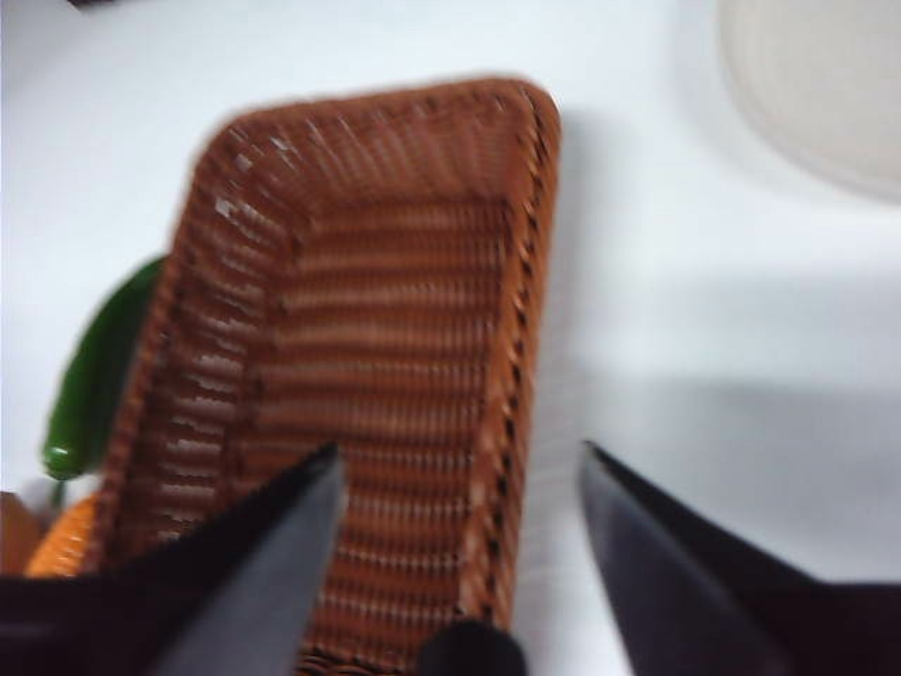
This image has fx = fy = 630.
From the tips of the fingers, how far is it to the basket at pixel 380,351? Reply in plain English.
The basket at pixel 380,351 sits 19.4 cm from the gripper's fingertips.
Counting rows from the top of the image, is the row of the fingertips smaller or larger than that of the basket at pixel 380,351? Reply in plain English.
The row number is larger for the fingertips.
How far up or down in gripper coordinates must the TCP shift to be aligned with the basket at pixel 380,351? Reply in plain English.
The gripper's vertical error to the basket at pixel 380,351, expressed in its own frame, is 4.8 cm down.
